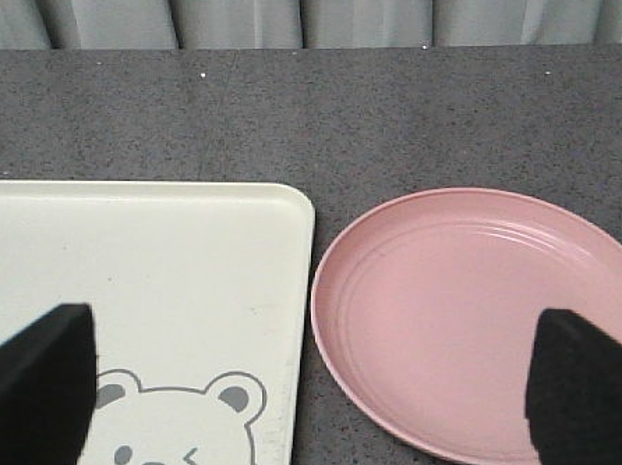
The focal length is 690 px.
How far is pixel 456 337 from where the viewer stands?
41.1cm

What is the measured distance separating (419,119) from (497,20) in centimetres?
16.4

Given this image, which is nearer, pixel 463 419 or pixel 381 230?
pixel 463 419

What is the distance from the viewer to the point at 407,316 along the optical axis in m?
0.423

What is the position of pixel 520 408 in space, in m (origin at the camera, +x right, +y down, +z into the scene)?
(0.111, 0.093, 0.373)

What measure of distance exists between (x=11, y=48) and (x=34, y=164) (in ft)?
0.713

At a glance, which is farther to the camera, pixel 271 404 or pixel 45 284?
pixel 45 284

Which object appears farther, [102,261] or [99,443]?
[102,261]

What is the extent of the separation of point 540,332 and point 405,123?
1.570 ft

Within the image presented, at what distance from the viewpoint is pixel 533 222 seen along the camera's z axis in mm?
457

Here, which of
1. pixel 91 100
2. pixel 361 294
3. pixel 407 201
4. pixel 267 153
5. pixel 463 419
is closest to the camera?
pixel 463 419

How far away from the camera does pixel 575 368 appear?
10.5cm

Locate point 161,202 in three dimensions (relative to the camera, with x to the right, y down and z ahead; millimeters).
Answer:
(-110, -22, 511)

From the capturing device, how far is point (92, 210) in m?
0.508

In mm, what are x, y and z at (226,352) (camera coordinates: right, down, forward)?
(-49, 70, 412)

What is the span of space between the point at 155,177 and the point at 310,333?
20.1 cm

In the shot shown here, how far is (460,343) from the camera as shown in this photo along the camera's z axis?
0.407 m

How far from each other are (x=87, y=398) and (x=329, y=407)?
0.283 metres

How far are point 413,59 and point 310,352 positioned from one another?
36.3 cm

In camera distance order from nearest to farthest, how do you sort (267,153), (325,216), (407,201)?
1. (407,201)
2. (325,216)
3. (267,153)

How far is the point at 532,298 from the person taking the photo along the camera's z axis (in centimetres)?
42.8

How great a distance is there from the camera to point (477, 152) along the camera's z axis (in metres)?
0.548

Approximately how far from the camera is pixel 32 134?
0.595 metres
